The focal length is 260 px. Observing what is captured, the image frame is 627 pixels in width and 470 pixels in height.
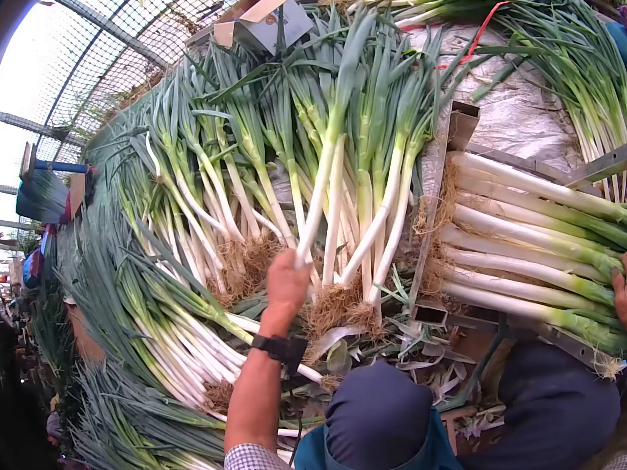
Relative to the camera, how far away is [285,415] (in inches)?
27.43

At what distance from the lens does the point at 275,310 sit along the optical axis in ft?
1.365

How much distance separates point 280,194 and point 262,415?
57.1 cm

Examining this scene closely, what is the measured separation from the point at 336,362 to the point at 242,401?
0.302 meters

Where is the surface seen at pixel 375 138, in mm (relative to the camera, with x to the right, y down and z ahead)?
(140, -230, 575)

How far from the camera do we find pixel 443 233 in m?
0.369

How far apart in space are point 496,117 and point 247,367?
2.828 ft

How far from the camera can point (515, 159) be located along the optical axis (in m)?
0.377

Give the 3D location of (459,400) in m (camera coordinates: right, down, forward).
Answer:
(0.367, 0.430, 0.495)

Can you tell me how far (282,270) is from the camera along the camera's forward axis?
17.80 inches

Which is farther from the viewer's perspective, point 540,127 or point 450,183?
point 540,127

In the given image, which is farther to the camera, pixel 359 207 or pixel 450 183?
pixel 359 207

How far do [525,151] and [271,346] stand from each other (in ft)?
2.579

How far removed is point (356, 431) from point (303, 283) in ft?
0.897

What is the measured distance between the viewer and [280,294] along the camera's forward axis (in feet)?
1.449

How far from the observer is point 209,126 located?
2.372 feet

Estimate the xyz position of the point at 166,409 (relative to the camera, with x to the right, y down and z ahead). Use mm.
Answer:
(-547, 592, 655)

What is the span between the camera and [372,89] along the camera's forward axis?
1.885 feet

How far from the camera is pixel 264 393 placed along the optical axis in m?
0.319

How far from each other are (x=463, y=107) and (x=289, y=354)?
45.3 cm
